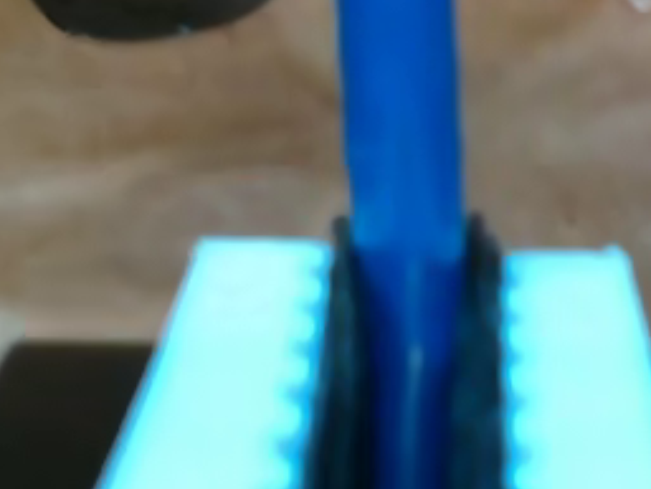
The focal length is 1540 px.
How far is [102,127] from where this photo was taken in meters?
0.334

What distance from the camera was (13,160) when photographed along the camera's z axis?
0.344 meters

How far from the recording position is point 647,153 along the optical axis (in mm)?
315

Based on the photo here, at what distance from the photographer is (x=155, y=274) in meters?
0.357

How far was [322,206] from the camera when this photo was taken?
337 mm

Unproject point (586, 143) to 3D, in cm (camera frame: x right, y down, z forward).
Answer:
(5.4, -2.1, 31.7)

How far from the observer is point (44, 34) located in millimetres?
321

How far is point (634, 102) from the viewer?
12.22 inches

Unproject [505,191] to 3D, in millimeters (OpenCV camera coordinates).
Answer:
(38, -11, 327)

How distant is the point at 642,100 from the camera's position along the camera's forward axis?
0.310 metres

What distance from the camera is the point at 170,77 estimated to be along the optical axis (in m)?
0.325
